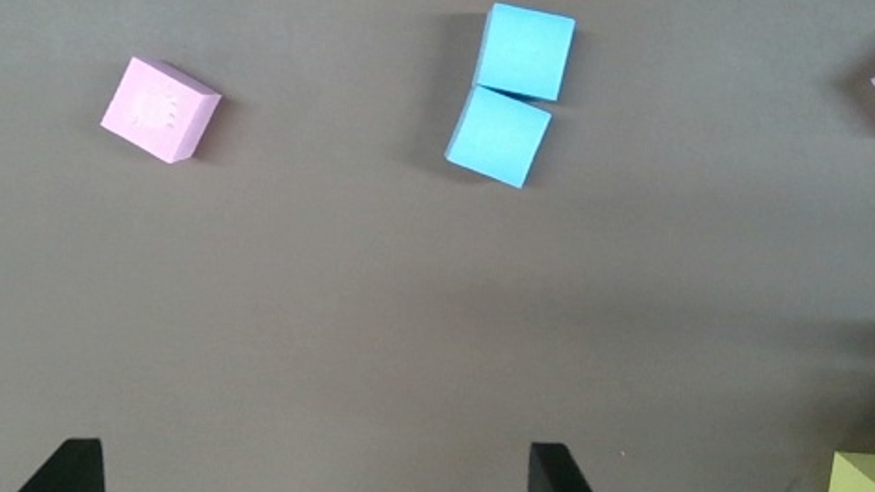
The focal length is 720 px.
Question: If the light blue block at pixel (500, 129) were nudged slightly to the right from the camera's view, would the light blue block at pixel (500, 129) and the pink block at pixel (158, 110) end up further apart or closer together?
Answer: further apart

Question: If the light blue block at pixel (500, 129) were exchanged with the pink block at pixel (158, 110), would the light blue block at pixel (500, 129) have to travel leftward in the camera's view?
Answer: yes

